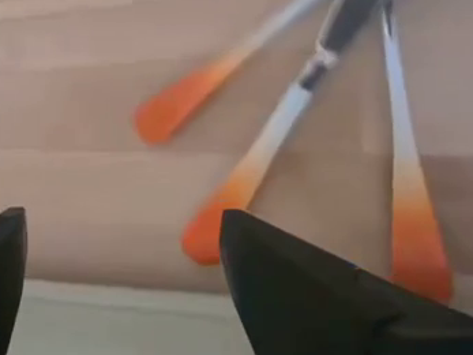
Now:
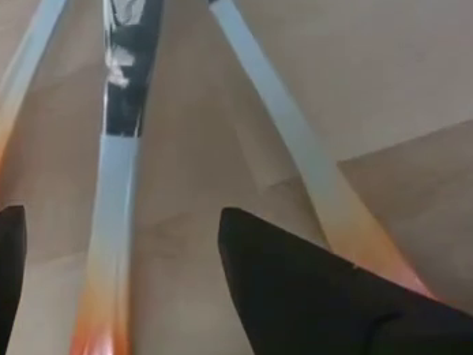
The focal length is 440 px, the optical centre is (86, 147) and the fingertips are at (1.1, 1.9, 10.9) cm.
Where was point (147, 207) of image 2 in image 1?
[295, 140]
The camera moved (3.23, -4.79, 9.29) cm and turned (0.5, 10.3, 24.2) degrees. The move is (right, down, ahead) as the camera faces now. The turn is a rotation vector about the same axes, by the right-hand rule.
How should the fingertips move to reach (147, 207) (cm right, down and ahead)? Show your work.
Match in image 1: (295, 140)
Lens distortion: small
Corrected for the turn = (295, 140) rotated by (-0.5, -10.3, -24.2) degrees = (188, 80)
Shift in y = 80 - 207 = -127 px
Pixels from centre = 80 - 147 = -67 px
Depth = (focal length * move down - pixels from centre * move ahead) / shift = (440 * (-4.79) - (-67) * 9.29) / (-127) = (-2107.6 - (-622.43)) / (-127) = -1485.17 / (-127) = 11.7 cm
Right of the camera = (x - centre x) * depth / focal length = (147 - 86) * 11.7 / 440 = 1.6 cm
Down from the camera = (y - centre y) * depth / focal length = (207 - 147) * 11.7 / 440 = 1.6 cm
From the fingertips = (right, down, depth) - fingertips = (1.6, 1.6, 11.7) - (1.1, 1.9, 10.9) = (0.5, -0.3, 0.8) cm
Is that point where the fingertips would close? maybe
